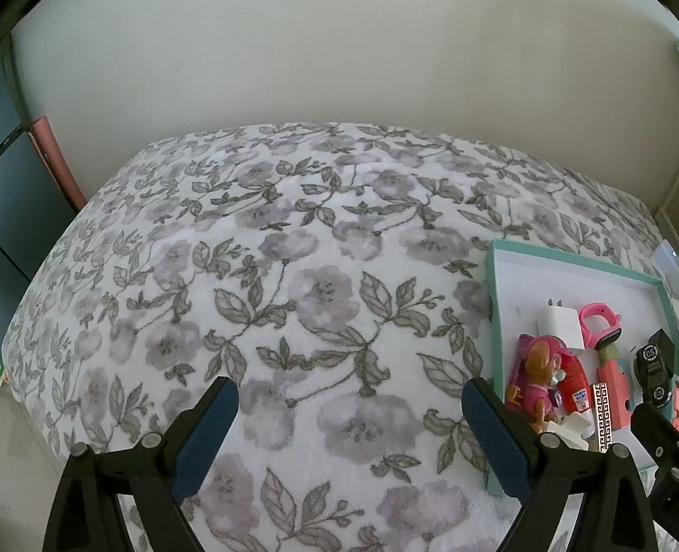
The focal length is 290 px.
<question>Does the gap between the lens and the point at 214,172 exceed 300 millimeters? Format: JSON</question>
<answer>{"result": true}</answer>
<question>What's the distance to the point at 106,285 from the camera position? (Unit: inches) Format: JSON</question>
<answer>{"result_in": 12.7}</answer>
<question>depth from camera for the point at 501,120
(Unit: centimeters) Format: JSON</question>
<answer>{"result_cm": 42.5}</answer>
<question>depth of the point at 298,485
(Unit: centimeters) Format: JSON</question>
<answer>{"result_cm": 17.3}</answer>
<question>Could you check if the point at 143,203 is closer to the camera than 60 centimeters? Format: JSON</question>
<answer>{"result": true}</answer>
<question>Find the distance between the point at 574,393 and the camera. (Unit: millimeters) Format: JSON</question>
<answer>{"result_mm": 167}</answer>
